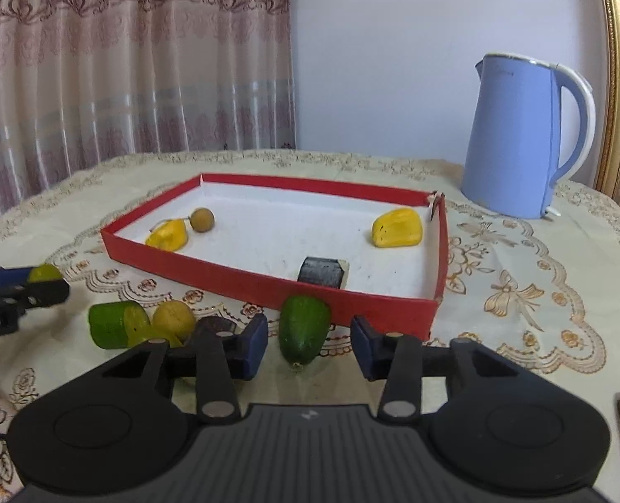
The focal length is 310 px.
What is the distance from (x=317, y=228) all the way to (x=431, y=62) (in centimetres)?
95.5

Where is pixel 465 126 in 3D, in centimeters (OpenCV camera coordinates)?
(55.5, -44.2, 93.7)

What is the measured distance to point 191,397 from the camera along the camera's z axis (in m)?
0.14

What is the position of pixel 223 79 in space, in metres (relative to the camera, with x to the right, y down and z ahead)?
(-0.340, -0.675, 1.050)

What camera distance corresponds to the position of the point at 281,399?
15.9cm

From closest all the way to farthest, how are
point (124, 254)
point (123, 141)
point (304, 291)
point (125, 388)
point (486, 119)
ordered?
point (125, 388) < point (304, 291) < point (124, 254) < point (486, 119) < point (123, 141)

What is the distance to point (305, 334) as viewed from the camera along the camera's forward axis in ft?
0.57

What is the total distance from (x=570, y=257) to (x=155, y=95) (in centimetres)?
120.3

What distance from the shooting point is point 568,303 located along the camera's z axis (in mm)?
207

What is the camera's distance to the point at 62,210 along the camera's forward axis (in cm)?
41.4

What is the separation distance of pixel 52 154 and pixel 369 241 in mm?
957

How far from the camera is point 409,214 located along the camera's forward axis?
0.907ft

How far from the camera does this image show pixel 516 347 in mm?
176

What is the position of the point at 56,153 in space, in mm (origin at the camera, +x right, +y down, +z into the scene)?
(-768, -292, 666)

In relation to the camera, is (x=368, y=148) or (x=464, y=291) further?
(x=368, y=148)

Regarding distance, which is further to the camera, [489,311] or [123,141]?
[123,141]

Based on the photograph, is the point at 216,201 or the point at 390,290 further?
the point at 216,201

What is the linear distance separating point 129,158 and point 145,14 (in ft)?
1.95

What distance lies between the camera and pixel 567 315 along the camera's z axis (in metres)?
0.20

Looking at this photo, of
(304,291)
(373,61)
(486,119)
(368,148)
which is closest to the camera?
(304,291)

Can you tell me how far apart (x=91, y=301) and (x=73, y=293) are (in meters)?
0.03

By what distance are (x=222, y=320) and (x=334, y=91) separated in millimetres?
1236

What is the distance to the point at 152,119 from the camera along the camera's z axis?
927 mm
